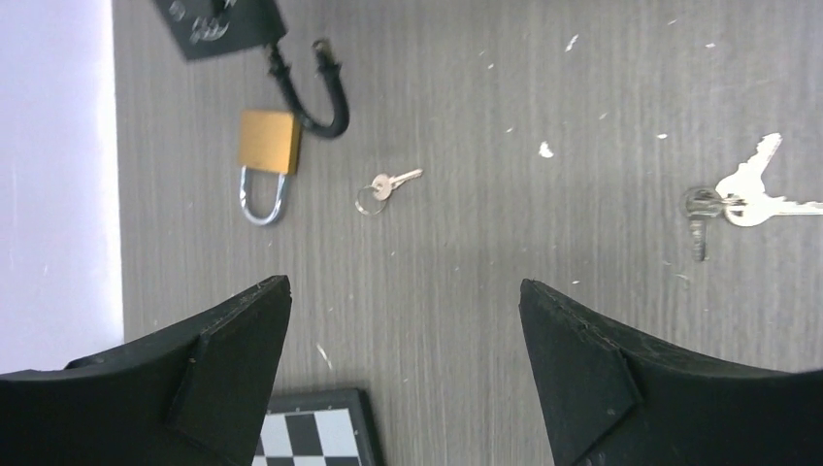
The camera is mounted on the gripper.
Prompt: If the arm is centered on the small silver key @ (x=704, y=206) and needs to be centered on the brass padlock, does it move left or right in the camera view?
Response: left

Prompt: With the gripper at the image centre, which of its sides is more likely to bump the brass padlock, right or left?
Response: left

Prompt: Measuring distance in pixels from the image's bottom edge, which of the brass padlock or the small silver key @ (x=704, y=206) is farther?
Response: the brass padlock

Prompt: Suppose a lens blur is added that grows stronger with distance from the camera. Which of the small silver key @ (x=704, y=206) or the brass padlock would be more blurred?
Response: the brass padlock

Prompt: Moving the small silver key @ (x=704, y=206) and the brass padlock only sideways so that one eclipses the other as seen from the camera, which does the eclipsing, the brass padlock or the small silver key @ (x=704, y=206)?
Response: the small silver key

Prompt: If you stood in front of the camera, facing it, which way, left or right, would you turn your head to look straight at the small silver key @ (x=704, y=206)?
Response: left

